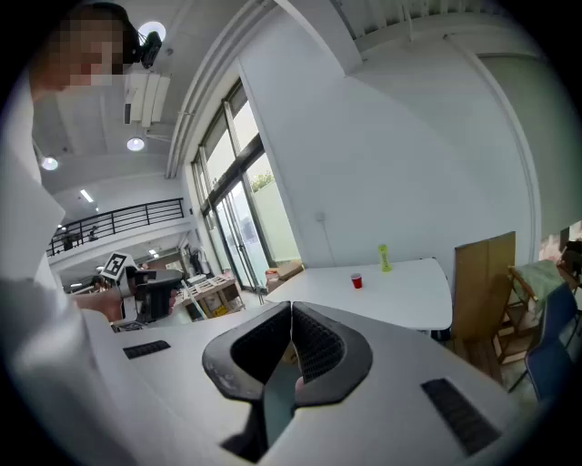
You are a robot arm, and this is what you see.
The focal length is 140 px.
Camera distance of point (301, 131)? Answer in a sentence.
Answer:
It's about 1.2 m away.
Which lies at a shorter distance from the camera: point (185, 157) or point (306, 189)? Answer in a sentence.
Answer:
The closer one is point (306, 189).
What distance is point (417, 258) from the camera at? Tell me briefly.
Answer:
Approximately 0.8 m.
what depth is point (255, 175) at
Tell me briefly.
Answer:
Around 2.2 m.
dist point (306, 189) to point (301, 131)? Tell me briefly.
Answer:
Looks like 0.6 m.
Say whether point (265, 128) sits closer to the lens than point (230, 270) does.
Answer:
Yes
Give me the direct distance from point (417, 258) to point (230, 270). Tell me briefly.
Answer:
Around 3.9 m, point to point.
